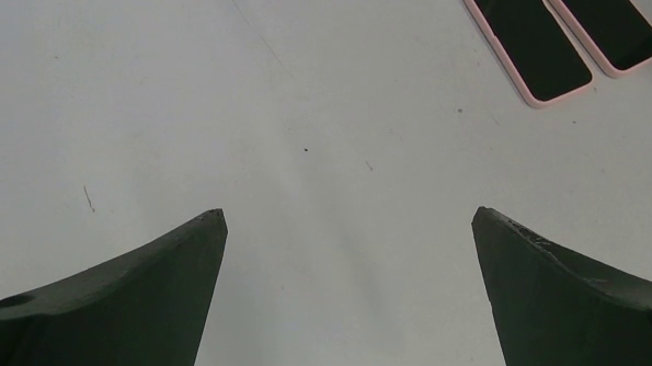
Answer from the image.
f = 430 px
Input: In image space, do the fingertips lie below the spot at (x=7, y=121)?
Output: Yes.
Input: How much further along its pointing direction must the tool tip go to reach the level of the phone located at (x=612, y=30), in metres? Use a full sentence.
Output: The along-axis distance from the fingertips to the phone located at (x=612, y=30) works out to 0.303m.
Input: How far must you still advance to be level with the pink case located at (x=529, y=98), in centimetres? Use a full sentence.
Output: Looking down the gripper's axis, the fingertips are behind the pink case located at (x=529, y=98) by 22.8cm.
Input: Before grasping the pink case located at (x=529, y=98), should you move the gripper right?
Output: yes
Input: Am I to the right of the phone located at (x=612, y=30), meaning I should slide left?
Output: no
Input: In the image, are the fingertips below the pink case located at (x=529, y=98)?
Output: Yes.
